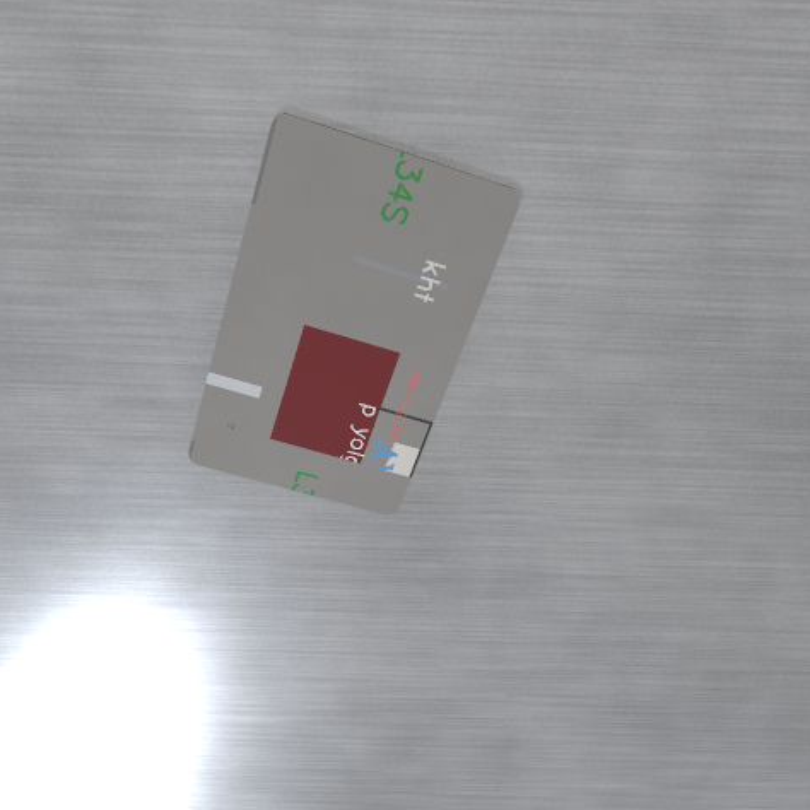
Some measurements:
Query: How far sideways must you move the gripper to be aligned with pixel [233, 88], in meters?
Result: left 0.028 meters
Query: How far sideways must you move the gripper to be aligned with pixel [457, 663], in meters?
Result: right 0.023 meters
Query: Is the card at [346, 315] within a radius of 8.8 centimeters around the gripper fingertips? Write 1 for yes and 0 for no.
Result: 0
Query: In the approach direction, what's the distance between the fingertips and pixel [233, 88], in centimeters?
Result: 11.1 centimeters
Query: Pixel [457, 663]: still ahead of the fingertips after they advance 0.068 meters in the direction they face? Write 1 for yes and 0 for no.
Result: 1
